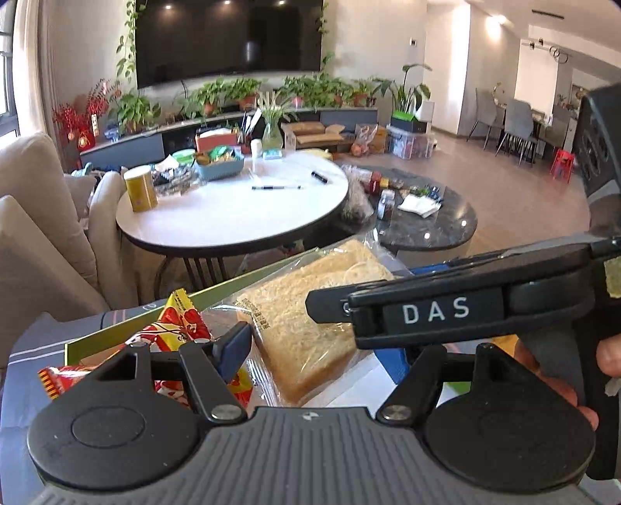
Depth ordering question: the point at x=557, y=211 in front of the point at x=115, y=155 relative to the camera? Write 1 for yes and 0 for no.

0

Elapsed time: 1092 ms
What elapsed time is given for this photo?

1092 ms

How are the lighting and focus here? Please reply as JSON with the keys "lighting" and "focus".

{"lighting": "bright indoor light with ceiling lights and a window", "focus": "mostly sharp"}

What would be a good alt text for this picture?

A black gripper reaches over packaged snacks in a bright living room filled with plants.

Is it the case that the point at x=188, y=67 is closer to the camera than the red-and-yellow snack bag seen at x=182, y=323? Write 1 for yes and 0 for no.

0

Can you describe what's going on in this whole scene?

A black gripper is held over a shallow box containing a clear plastic-wrapped food item and a bright snack packet. Behind it is a living room with two round coffee tables, a beige armchair, a wall-mounted TV and a long row of potted plants. A dining area with grey chairs is visible further back on the right.

